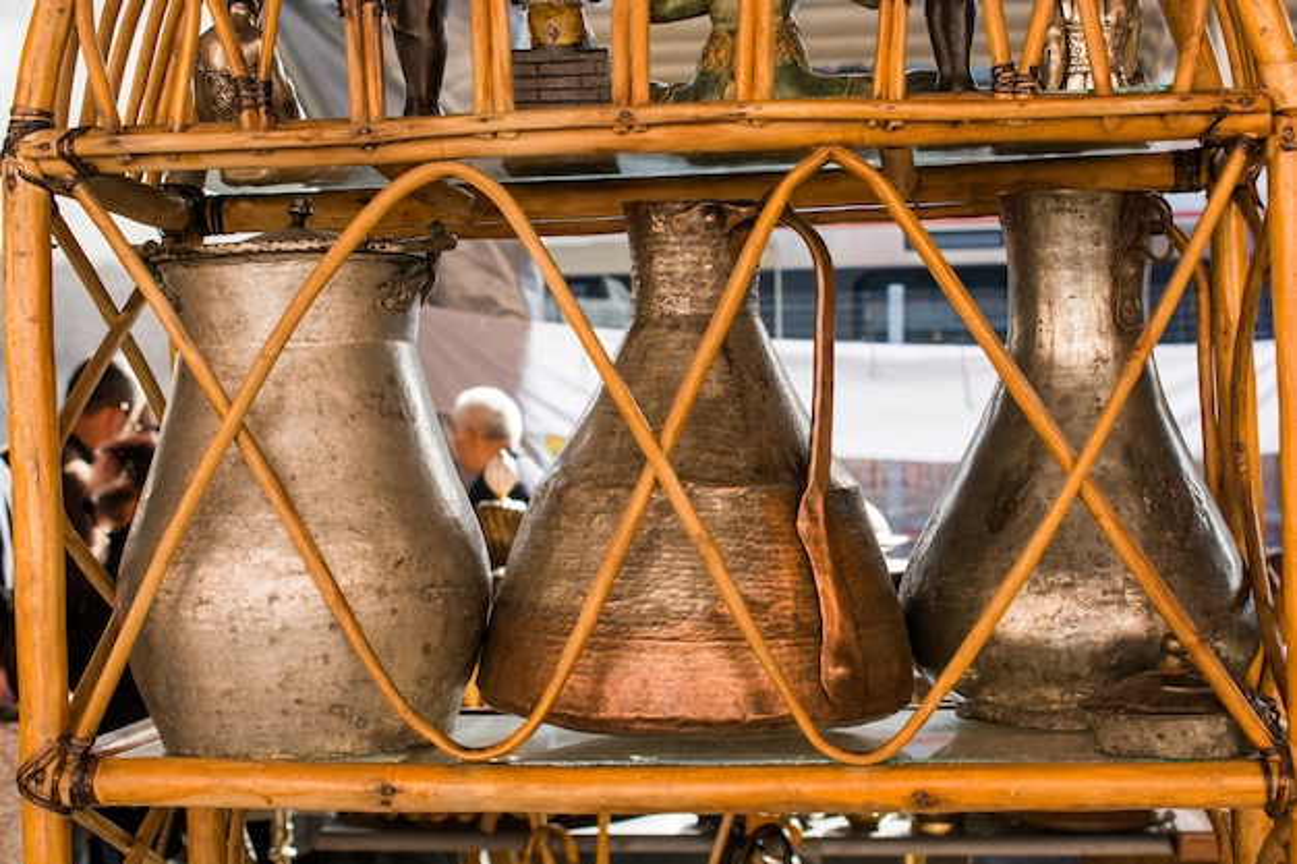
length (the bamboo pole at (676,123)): 0.75 m
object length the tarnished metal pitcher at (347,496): 0.34 m
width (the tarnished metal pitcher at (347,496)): 0.22 m
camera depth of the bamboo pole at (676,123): 1.46 m
